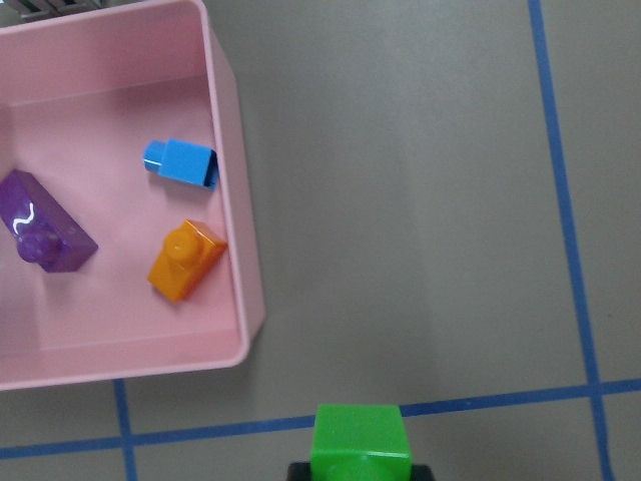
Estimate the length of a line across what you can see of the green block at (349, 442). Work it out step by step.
True size ≈ 3.1 cm
Endpoints: (313, 442), (408, 442)
Apparent size = 408 - 313 = 95 px
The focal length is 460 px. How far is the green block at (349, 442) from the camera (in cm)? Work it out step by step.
Depth = focal length · true size / apparent size = 460 · 3.1 / 95 = 15.0 cm
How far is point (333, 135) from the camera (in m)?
0.395
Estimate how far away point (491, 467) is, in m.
0.375
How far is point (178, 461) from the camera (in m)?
0.397
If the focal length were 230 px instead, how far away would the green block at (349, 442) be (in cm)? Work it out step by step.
Depth = focal length · true size / apparent size = 230 · 3.1 / 95 = 7.5 cm
